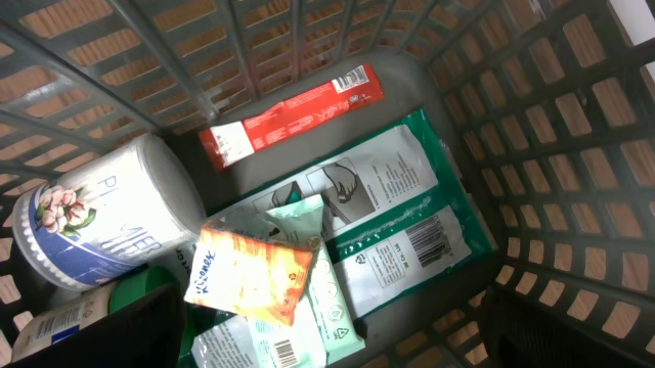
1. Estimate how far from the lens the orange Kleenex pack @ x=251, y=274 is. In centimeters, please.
21.3
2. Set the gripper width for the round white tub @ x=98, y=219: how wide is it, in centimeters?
7.0
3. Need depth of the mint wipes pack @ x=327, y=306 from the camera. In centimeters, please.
25.2
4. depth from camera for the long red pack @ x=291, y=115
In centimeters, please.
27.5
